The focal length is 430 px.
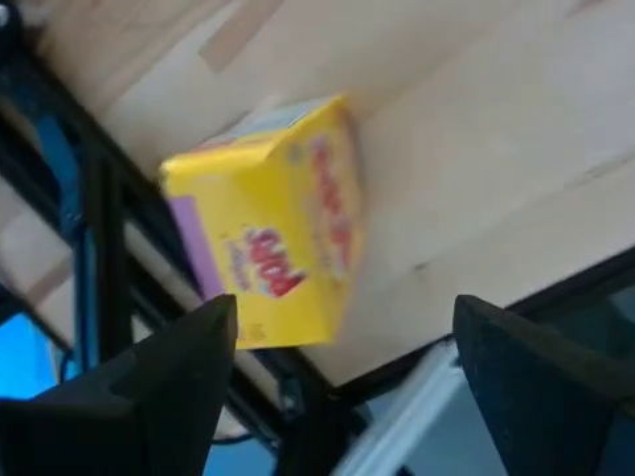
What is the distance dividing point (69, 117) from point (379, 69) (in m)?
0.18

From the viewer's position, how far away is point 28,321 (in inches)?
13.15

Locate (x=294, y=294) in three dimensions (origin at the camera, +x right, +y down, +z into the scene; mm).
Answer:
(-7, 18, 138)

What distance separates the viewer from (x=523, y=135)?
0.731ft

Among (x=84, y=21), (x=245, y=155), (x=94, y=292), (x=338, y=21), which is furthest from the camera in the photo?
(x=84, y=21)

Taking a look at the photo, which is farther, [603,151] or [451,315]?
[451,315]

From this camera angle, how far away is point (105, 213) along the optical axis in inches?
8.64

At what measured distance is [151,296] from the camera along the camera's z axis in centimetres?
28.0

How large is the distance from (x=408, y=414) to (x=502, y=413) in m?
0.19

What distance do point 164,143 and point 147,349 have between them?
21.3 centimetres

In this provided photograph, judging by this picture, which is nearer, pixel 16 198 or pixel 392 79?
pixel 392 79

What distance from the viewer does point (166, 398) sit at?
2.54 inches

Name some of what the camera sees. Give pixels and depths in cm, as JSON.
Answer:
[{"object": "yellow cereal box", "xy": [270, 225], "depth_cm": 13.0}]

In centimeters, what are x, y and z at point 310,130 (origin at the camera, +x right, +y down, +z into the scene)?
(-0.3, -4.1, 16.2)

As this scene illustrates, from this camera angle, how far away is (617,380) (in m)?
0.07

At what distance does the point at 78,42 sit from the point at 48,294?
187 mm

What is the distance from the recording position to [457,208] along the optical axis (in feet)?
0.80

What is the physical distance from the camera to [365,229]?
0.26 m
